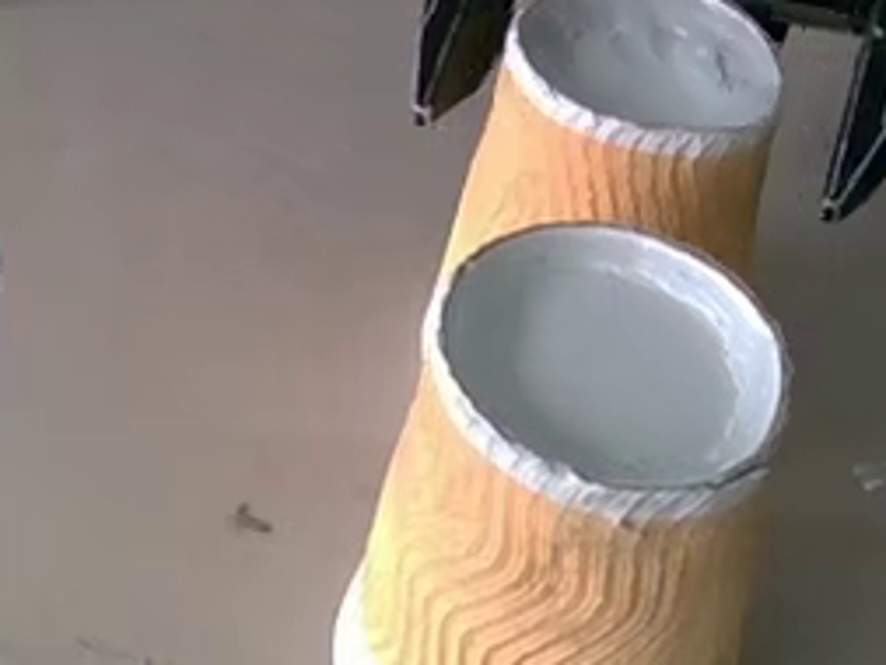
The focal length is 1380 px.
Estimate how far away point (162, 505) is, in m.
0.272
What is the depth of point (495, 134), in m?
0.266
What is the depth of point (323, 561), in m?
0.266
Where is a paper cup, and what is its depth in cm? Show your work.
Position in the image: (537, 652)
Edge pixels: (387, 479), (746, 586)
Apparent span = √((746 - 387)² + (586 - 479)²) = 375 px
Actual span ≈ 5.7 cm
Distance from the camera = focal length · actual span / apparent span = 1380 · 5.7 / 375 = 21.0 cm
